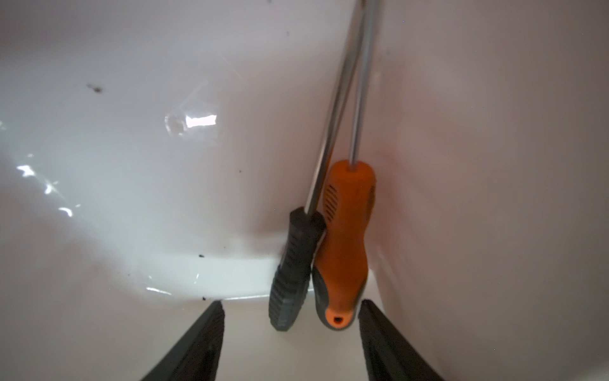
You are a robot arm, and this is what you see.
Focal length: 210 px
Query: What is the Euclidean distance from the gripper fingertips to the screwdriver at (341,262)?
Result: Around 2.8 centimeters to the screwdriver at (341,262).
